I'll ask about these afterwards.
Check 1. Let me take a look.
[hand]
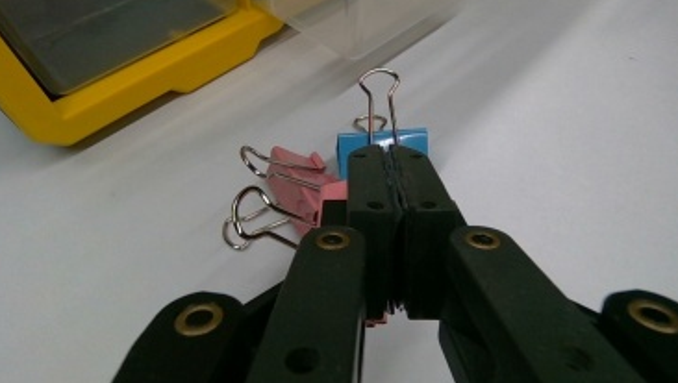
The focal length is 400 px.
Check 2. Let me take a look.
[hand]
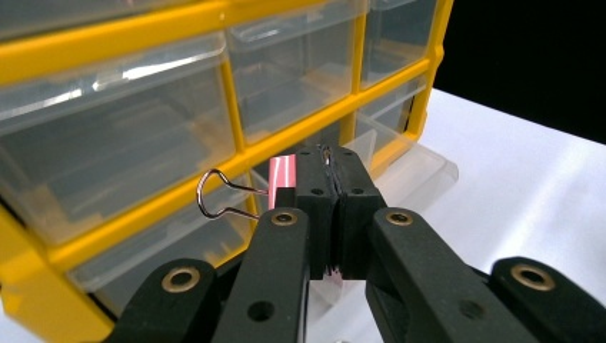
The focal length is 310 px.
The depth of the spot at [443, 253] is 6.5cm.
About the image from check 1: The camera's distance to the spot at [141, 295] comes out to 16.3cm.
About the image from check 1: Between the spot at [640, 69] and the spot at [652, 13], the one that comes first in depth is the spot at [640, 69].
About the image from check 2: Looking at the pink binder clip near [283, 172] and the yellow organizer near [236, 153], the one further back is the yellow organizer.
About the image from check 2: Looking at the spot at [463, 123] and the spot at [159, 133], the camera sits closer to the spot at [159, 133].
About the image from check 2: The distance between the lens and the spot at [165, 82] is 14.5cm.
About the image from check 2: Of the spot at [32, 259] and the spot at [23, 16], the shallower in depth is the spot at [23, 16].
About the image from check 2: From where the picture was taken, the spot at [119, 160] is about 15.8cm away.
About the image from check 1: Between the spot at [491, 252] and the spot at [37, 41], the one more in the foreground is the spot at [491, 252].
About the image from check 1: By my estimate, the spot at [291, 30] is 27.7cm from the camera.
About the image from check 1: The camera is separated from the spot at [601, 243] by 16.8cm.
